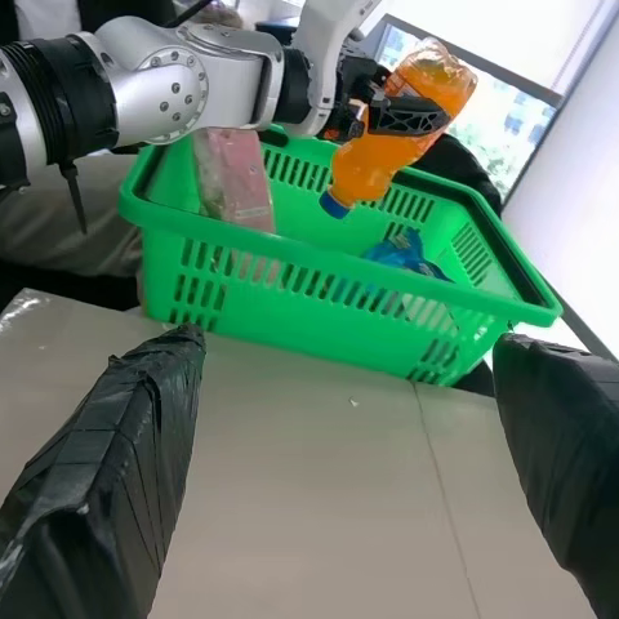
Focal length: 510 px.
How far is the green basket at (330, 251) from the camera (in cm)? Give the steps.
Actual size: about 40.6 cm
Edges: (121, 202), (558, 305)
Size in the image = sqrt((558 - 121)^2 + (305 - 202)^2) = 449 px
Depth = focal length * actual size / size in the image = 510 * 40.6 / 449 = 46.1 cm
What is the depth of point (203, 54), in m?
0.286
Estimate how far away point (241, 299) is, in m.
0.469
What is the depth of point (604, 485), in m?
0.066
